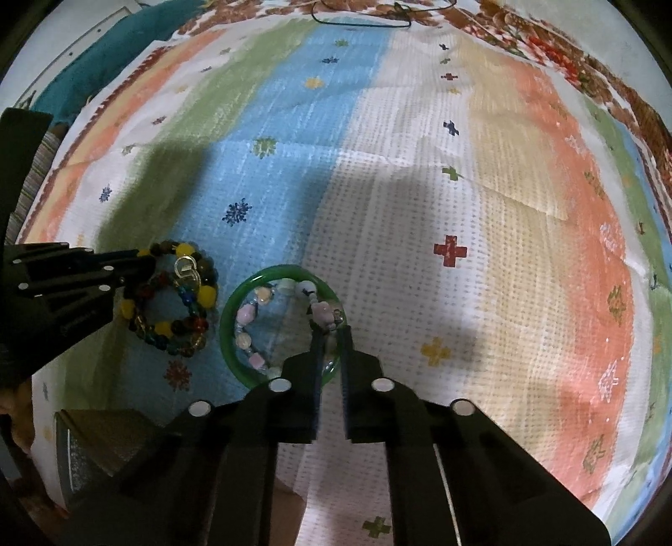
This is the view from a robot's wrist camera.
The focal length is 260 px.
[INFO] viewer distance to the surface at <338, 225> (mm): 154
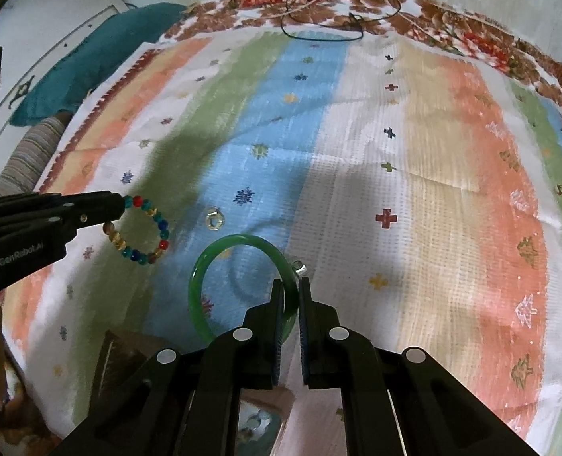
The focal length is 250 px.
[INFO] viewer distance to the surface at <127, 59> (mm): 504
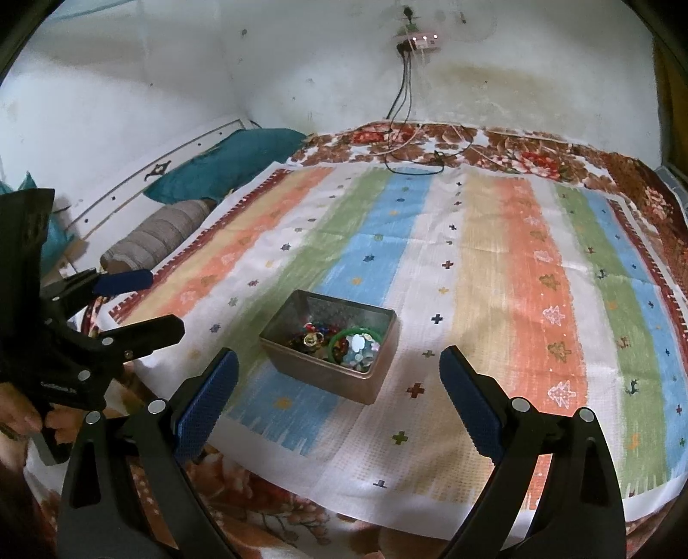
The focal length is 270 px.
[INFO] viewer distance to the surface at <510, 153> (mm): 697
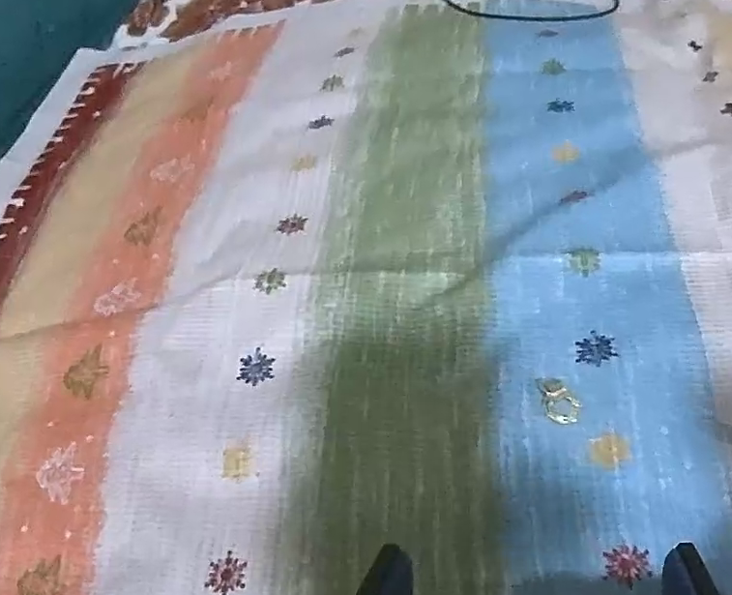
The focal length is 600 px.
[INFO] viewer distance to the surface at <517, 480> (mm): 258
